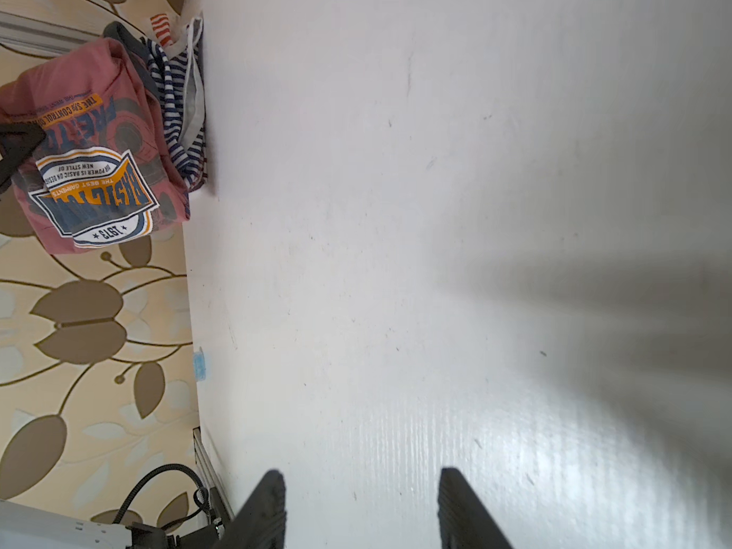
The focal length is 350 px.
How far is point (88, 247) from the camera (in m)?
0.466
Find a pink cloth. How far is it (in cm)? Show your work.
Pixel: (100, 188)
Edge pixels: (15, 194), (161, 115)
Apparent size = sqrt((161 - 15)^2 + (194 - 115)^2) = 166 px
Actual size ≈ 20.0 cm
Distance = focal length * actual size / apparent size = 350 * 20.0 / 166 = 42.2 cm
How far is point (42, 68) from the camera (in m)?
0.400
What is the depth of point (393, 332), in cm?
17.1
